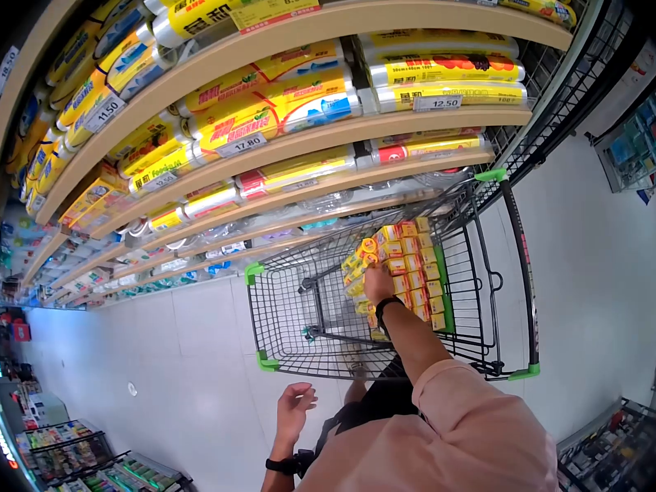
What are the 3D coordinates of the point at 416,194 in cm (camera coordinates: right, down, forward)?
(29.9, -17.8, 81.3)

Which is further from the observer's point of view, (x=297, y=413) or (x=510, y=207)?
(x=510, y=207)

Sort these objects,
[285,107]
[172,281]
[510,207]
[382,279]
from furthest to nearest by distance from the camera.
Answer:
[172,281] → [382,279] → [510,207] → [285,107]

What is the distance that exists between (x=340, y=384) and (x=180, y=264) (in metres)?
1.158

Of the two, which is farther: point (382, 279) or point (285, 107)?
point (382, 279)

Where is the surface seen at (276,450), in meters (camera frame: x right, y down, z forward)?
(-0.101, 0.388, 0.359)

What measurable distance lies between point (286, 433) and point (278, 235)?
2.545 ft

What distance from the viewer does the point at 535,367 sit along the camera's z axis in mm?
400

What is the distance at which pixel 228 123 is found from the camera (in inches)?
15.59

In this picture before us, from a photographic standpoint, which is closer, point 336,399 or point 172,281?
point 336,399

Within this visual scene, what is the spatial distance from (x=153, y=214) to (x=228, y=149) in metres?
0.461

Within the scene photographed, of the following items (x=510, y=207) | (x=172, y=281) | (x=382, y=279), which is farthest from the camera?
(x=172, y=281)

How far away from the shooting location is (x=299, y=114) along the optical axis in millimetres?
370

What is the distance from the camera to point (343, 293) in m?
1.016

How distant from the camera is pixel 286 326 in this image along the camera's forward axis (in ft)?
3.339

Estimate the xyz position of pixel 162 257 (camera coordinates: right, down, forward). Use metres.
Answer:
(-0.764, 0.044, 0.992)

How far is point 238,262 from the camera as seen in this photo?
1353mm

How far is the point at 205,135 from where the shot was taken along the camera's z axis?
405mm

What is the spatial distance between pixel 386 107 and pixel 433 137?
241mm

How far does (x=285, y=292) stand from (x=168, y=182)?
2.283 feet

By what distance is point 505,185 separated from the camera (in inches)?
19.94

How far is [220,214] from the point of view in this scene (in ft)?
2.264

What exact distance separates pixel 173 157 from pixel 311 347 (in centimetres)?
85.9
